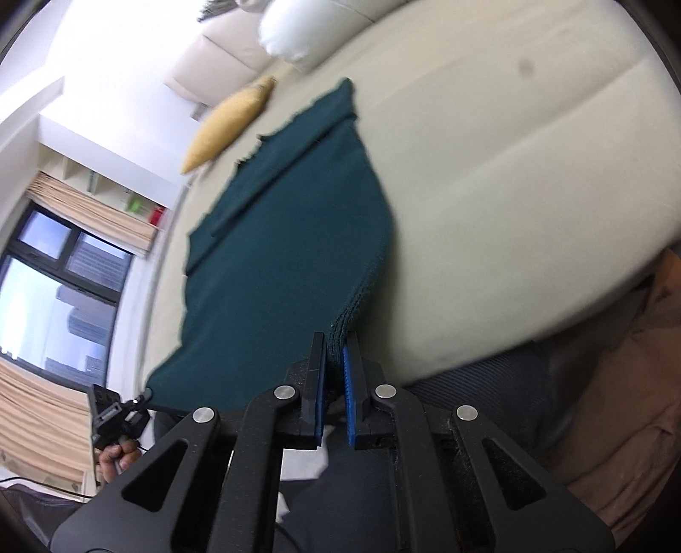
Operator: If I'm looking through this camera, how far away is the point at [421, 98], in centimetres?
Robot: Estimated at 23.8cm.
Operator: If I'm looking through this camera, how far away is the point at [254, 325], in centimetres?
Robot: Estimated at 28.2cm.
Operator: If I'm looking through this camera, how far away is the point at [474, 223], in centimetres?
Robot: Estimated at 15.5cm.
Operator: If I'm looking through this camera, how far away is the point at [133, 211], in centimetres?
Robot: Estimated at 241.3cm.
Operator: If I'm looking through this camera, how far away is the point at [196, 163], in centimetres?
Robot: Estimated at 87.8cm.
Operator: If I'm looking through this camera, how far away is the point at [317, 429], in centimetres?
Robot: Estimated at 6.5cm.
